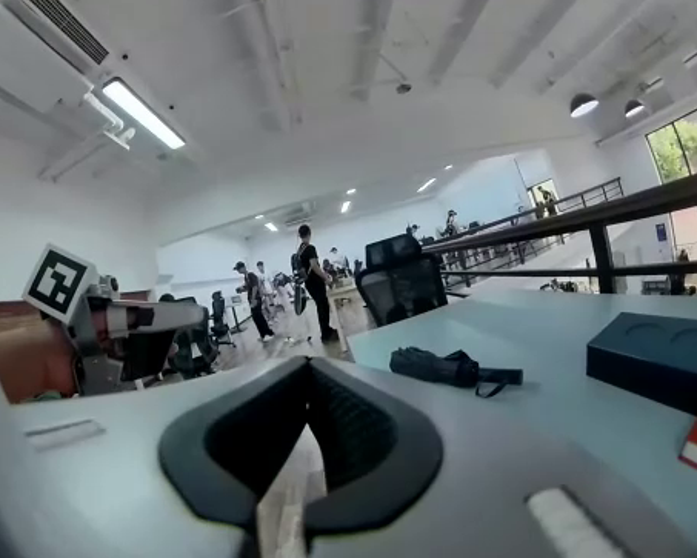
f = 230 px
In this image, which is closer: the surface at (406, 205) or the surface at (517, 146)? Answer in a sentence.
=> Between the surface at (406, 205) and the surface at (517, 146), the lens is nearest to the surface at (517, 146).
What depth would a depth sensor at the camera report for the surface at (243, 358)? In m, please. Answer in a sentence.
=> Measured from the camera, the surface at (243, 358) is 3.36 m away.
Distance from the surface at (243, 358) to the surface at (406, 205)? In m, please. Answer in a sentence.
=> The actual distance between the surface at (406, 205) and the surface at (243, 358) is close to 4.88 m.
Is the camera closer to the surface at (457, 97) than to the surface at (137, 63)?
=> nope
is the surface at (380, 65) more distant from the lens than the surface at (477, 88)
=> nope
